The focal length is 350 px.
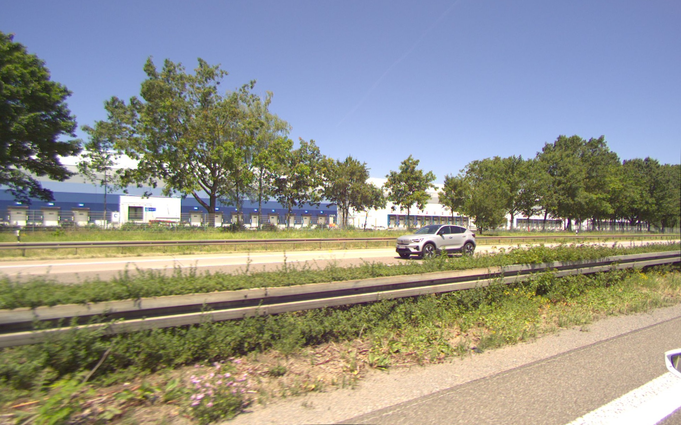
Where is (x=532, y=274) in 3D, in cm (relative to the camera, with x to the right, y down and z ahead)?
(334, 100, 616)

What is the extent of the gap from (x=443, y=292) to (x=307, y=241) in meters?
22.8

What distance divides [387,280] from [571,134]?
8061 cm

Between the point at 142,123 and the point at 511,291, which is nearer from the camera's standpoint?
the point at 511,291

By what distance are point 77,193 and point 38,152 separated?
50075 millimetres

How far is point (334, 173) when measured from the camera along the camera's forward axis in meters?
45.1

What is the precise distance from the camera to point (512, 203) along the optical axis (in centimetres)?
6497

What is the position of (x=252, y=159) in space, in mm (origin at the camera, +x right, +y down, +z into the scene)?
(-9154, -5397, 35168)

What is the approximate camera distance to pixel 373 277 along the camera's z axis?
455 cm

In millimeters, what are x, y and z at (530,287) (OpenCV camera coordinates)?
(3305, 1230, 6144)

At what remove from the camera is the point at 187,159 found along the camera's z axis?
1340 inches

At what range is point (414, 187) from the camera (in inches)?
1963

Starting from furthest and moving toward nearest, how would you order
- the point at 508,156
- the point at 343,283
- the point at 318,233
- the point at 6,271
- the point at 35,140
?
the point at 508,156 > the point at 35,140 > the point at 318,233 > the point at 343,283 > the point at 6,271

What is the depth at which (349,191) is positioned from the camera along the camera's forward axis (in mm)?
44806

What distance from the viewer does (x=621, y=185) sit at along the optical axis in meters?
72.1

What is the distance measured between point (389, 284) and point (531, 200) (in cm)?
7421

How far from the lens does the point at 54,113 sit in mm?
29466

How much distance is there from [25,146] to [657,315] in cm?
4625

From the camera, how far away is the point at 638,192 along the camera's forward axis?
262ft

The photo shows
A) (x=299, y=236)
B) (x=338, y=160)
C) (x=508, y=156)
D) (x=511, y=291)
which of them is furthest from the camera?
(x=508, y=156)

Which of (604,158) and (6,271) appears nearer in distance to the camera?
(6,271)

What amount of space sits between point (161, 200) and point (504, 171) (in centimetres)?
6954

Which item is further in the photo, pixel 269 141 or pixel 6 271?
pixel 269 141
